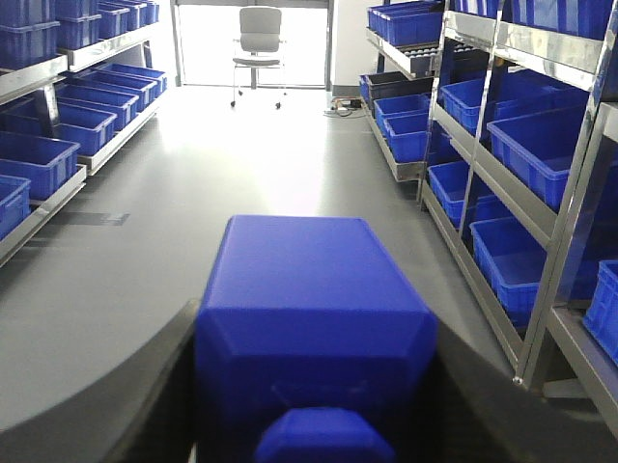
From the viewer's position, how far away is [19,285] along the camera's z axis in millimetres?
1884

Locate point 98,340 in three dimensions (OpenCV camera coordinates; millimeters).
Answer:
(-692, 406, 1590)

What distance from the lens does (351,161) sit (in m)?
3.182

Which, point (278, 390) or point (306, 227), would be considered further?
point (306, 227)

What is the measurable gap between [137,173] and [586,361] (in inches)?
103.82

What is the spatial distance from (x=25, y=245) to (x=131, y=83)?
182.4cm

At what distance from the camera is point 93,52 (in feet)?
8.446

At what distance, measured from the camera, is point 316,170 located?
3.038 m

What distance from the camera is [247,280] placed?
9.7cm

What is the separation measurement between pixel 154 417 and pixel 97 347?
1.670 meters

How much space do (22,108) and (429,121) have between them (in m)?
2.091

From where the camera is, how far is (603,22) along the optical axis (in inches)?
42.70

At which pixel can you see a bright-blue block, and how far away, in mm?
[311,299], 91 mm

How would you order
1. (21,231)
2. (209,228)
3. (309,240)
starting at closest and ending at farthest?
(309,240)
(21,231)
(209,228)

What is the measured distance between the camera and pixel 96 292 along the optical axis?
1.832 metres

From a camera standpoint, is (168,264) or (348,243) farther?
(168,264)

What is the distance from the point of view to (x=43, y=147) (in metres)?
2.270

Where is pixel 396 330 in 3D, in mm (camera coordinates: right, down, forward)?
(16, 21, 88)
